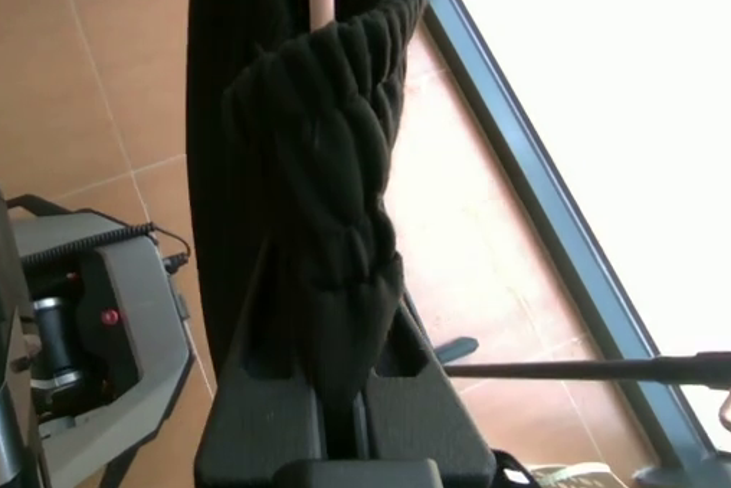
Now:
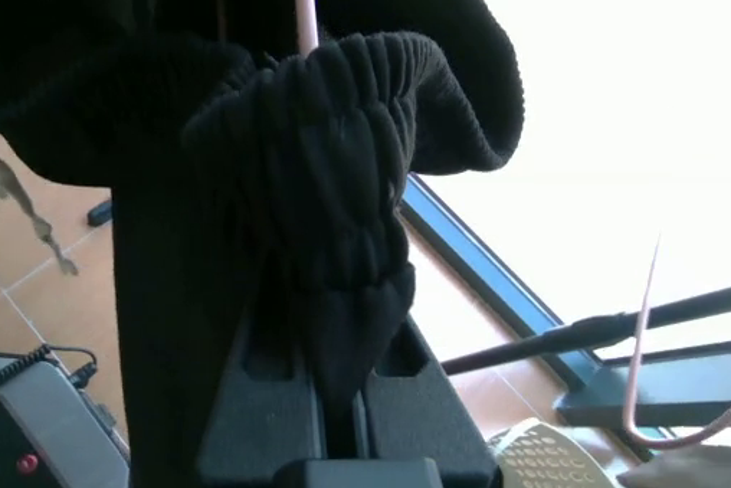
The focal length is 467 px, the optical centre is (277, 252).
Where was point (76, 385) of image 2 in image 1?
[167, 268]
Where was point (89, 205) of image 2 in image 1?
hidden
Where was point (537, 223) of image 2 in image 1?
[692, 275]
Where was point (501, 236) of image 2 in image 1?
[640, 276]
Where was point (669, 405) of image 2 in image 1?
out of view
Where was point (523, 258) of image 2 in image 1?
[658, 308]
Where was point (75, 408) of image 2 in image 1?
[161, 287]
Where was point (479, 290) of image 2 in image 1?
[592, 323]
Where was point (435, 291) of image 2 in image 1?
[540, 308]
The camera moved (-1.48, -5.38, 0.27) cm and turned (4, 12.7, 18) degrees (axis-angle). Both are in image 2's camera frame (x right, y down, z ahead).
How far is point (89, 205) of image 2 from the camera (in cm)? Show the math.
In image 1: hidden, so can't triangulate
Depth: about 118.8 cm
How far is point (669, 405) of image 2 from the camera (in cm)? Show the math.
In image 1: out of view, so can't triangulate
Depth: about 104.8 cm
